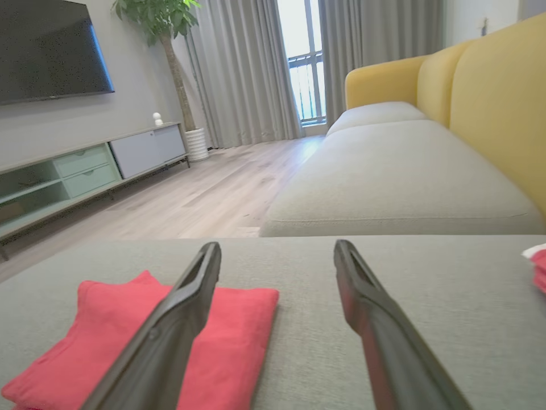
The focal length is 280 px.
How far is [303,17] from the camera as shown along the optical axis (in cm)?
336.7

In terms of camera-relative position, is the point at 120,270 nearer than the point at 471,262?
No

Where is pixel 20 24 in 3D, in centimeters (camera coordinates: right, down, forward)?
(-174.8, -125.2, 193.1)

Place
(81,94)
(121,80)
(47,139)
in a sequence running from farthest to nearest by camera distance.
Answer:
(121,80) → (81,94) → (47,139)

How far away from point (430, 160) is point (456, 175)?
11.7 cm

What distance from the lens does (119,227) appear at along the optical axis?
1752 mm

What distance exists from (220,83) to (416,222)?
380.6 cm

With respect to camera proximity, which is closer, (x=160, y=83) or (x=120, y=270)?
(x=120, y=270)

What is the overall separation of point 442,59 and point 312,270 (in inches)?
64.54

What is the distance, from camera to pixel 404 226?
51.1cm

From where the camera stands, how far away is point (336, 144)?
108.6cm

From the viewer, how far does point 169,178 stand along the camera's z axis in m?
2.84

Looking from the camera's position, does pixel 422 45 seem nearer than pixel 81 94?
No

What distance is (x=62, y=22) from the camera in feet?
7.29

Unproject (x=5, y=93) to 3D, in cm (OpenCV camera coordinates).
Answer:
(-175.5, -73.3, 181.5)

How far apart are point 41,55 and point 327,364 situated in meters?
2.81

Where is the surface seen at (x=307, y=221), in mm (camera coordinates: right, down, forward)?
(72, 34, 584)

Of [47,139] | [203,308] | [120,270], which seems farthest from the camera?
[47,139]

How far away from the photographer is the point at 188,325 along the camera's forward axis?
75mm

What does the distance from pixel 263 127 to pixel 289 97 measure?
514 mm

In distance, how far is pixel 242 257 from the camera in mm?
396

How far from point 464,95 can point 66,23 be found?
2825mm

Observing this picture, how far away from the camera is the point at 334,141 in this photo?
46.65 inches
